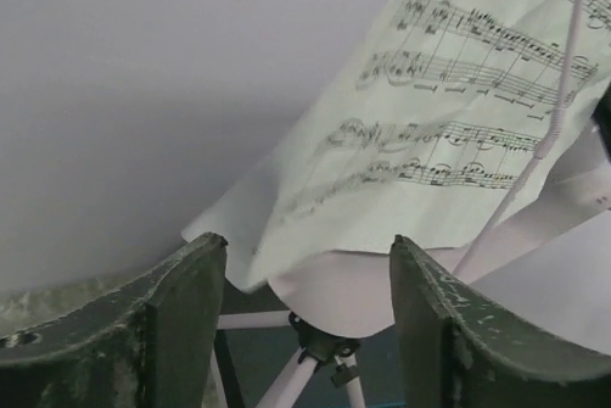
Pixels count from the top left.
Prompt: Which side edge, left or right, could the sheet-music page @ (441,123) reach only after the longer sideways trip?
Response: left

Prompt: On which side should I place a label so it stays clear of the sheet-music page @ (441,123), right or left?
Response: left

